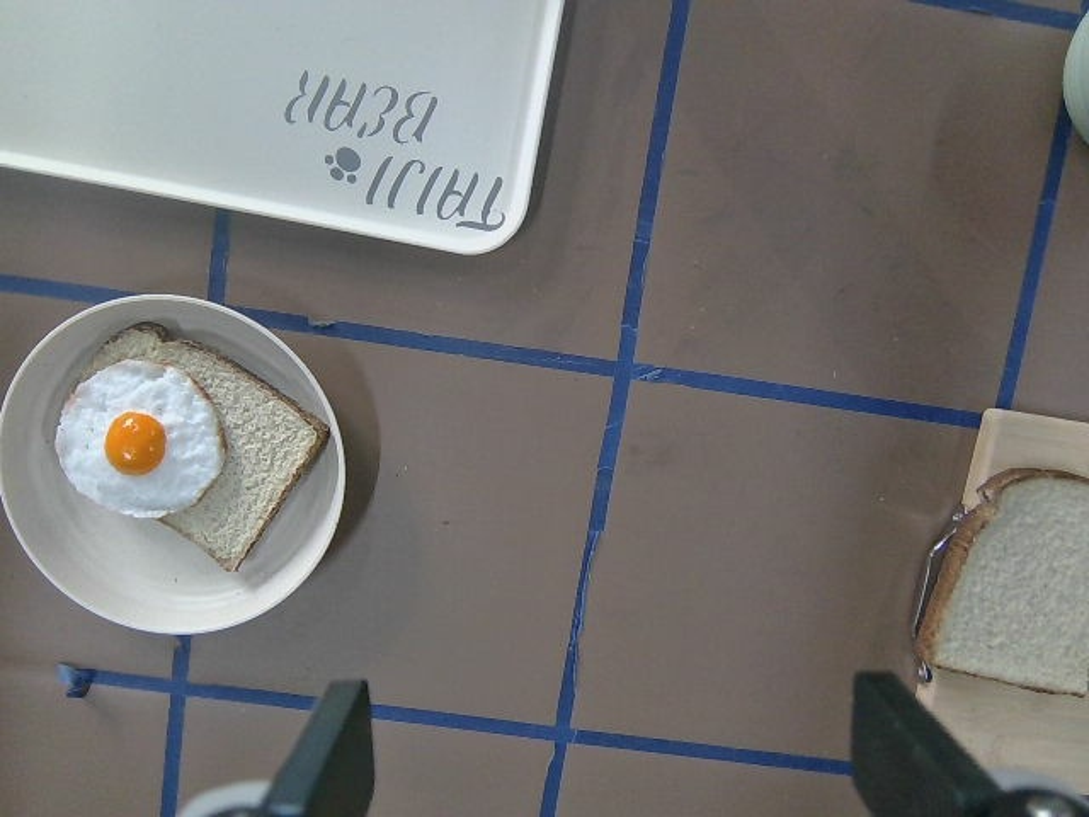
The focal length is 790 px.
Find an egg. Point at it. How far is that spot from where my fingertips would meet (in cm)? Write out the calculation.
Where the fingertips would meet: pixel (606, 693), depth ≈ 16.0 cm
Egg: pixel (142, 451), depth ≈ 44.4 cm
Forward = object depth - fingertip depth = 44.4 - 16.0 = 28.4 cm
Right of the fingertips ≈ -24.0 cm
Down from the fingertips ≈ -3.3 cm
Total distance = sqrt(forward^2 + right^2 + down^2) = sqrt(28.4^2 + (-24.0)^2 + (-3.3)^2) = 37.3 cm
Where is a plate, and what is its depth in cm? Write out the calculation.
Pixel: (119, 565)
Opposite edges: (172, 297), (172, 632)
Size in the image = 632 - 297 = 335 px
True size ≈ 19.9 cm
Distance = focal length * true size / size in the image = 790 * 19.9 / 335 = 46.9 cm
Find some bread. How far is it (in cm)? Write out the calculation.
Pixel: (1008, 611)
Opposite edges: (1000, 679), (1025, 469)
Size in the image = sqrt((1025 - 1000)^2 + (679 - 469)^2) = 211 px
True size ≈ 13.3 cm
Distance = focal length * true size / size in the image = 790 * 13.3 / 211 = 49.8 cm
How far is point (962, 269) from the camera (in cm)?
47.6
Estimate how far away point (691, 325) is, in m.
0.48
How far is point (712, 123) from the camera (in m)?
0.46
